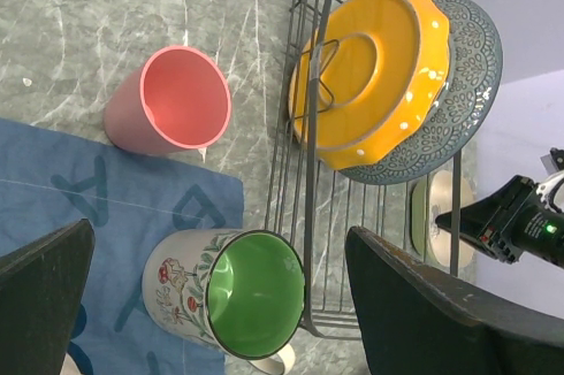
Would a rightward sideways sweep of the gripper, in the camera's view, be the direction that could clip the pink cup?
No
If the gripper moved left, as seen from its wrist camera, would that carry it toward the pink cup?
Yes
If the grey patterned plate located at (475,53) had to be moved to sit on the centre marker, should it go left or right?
Left
